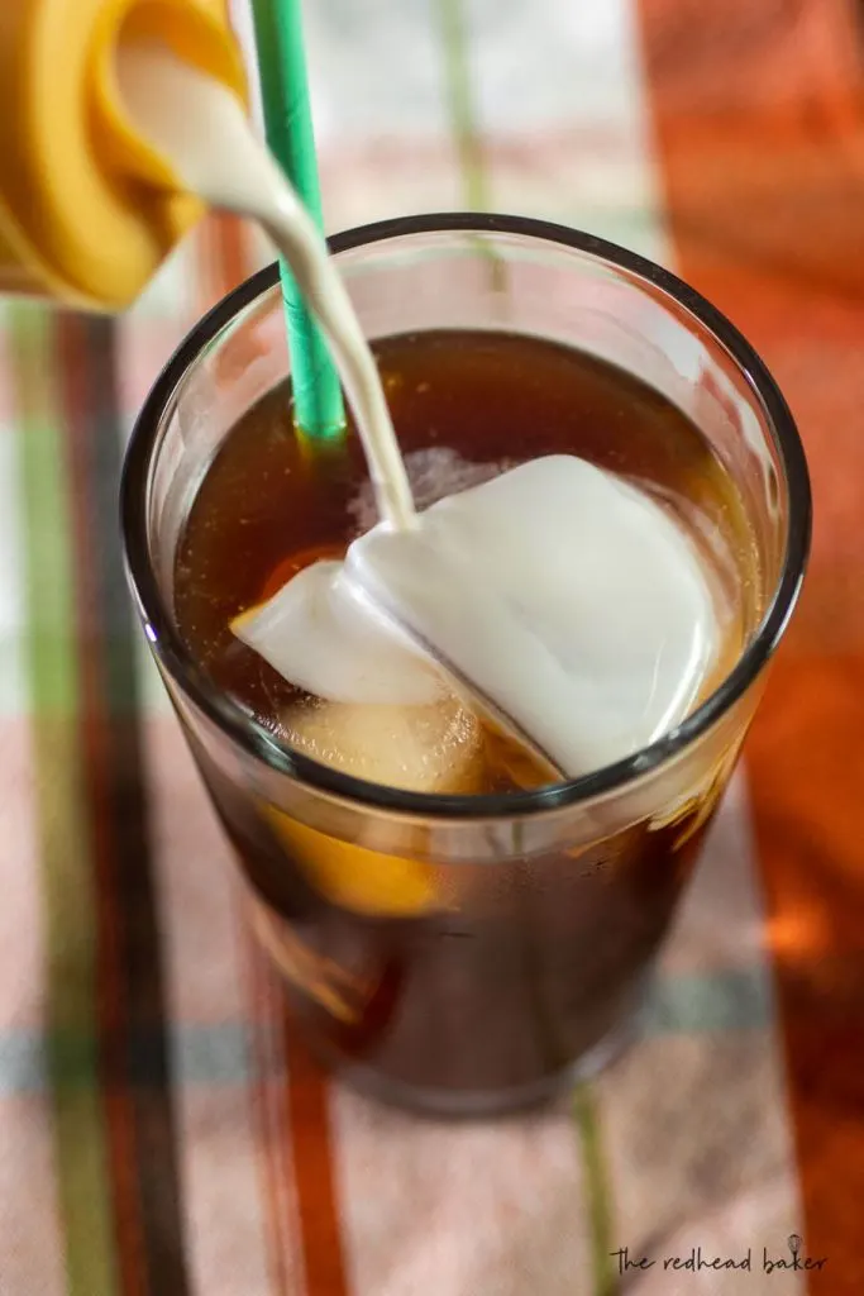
Guess how far point [316, 585] is from the lens.
~0.333 meters
Work out how far the glass rim is from the camera's viewpoint.
~0.293 meters
Checking: how far is the clear glass tumbler from my camera right now?
~0.318 meters
which of point [750, 825] and point [406, 965] does the camera see from farther away
point [750, 825]
The ice cube seen at [394, 744] from the clear glass tumbler seen at [466, 876], distance?
~0.020 meters
how far away is the ice cube seen at [394, 744] from the camera in this shot
~0.322 meters
